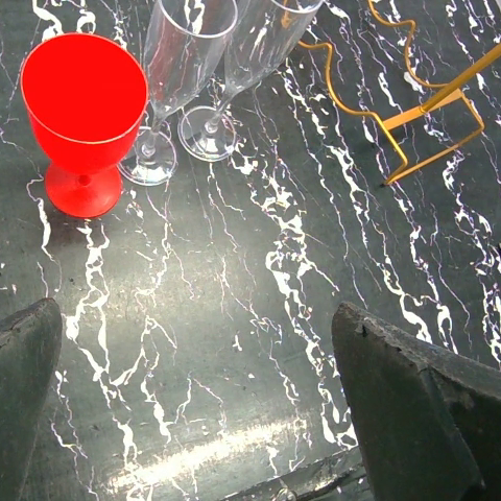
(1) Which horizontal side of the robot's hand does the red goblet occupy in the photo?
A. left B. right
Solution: A.
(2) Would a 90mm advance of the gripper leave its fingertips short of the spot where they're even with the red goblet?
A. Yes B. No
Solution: A.
